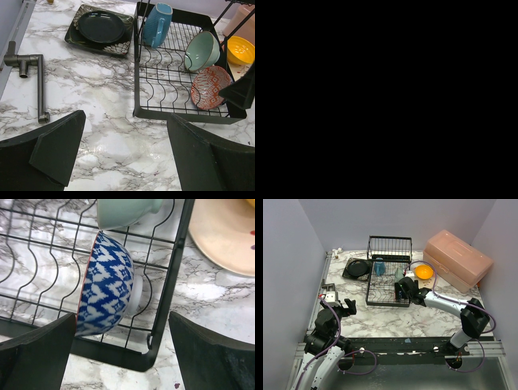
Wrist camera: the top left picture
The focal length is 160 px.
Find the true width of the mint-green bowl seen at (203, 50). (Unit: inches) 4.6
